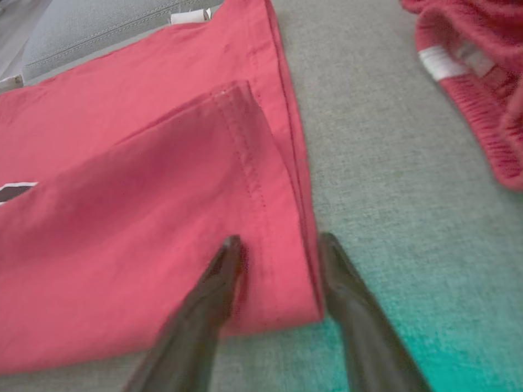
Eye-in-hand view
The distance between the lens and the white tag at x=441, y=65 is 11.9 cm.
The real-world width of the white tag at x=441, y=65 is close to 1.1 cm.
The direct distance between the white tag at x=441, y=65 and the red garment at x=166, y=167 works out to 12.8 cm.
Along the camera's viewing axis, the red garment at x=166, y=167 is 11.0 cm out.
